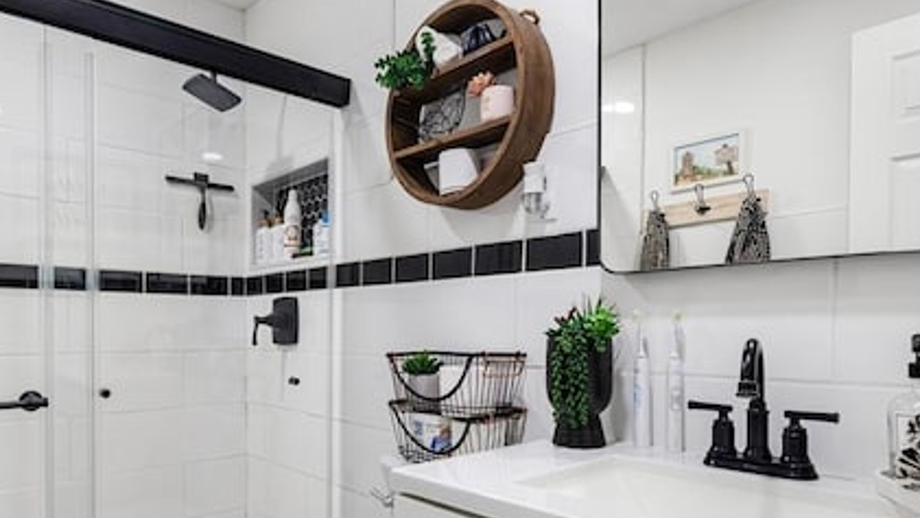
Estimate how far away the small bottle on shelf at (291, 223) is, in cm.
209.8
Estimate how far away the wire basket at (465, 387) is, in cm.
137.3
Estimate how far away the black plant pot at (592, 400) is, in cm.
116.0
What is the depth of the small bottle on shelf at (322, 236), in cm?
201.0
